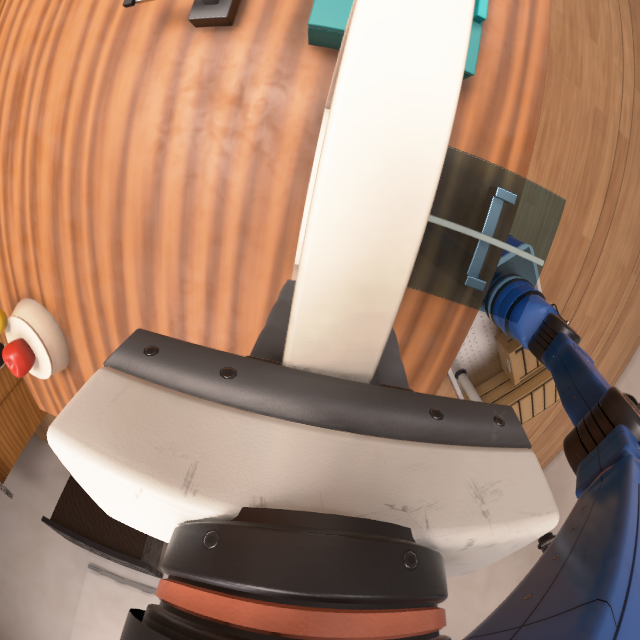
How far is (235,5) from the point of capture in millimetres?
179

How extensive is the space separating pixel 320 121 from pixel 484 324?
1035mm

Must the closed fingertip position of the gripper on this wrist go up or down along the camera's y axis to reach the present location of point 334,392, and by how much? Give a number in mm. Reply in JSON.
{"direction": "down", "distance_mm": 48}

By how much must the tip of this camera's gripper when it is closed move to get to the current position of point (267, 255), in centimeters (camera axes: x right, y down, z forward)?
(-7.8, -5.4, 15.4)

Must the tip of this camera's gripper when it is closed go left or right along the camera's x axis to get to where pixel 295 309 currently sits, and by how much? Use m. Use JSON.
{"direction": "left", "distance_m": 0.017}

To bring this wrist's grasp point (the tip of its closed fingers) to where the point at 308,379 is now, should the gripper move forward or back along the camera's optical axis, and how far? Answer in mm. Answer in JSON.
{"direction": "back", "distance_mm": 129}

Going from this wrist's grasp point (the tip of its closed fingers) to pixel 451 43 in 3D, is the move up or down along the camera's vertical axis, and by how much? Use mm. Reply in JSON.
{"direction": "up", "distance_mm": 34}

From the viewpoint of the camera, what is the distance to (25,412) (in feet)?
4.62

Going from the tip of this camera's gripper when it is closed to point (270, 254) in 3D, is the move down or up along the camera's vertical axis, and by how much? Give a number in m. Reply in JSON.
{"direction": "up", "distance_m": 0.055}

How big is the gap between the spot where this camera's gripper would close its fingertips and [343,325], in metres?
0.13

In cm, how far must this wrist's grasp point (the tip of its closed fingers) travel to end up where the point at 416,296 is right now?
22.8

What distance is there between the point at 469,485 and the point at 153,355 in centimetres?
8.7

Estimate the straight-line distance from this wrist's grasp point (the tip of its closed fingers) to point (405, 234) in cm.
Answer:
14.3

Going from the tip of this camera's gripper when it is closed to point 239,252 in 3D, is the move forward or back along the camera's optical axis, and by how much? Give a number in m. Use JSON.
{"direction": "forward", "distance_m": 0.150}

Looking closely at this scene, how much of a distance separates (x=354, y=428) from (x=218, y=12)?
0.40 metres

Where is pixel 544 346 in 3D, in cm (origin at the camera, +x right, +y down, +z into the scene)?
(65.3, 7.7, 66.2)

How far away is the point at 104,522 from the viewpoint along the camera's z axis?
134.0 cm

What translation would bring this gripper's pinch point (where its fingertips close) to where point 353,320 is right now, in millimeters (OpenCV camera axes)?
(-2, 29, -131)

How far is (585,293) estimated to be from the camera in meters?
1.27

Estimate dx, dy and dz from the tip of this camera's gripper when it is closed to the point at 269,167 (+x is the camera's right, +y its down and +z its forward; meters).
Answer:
(-0.070, -0.151, 0.098)
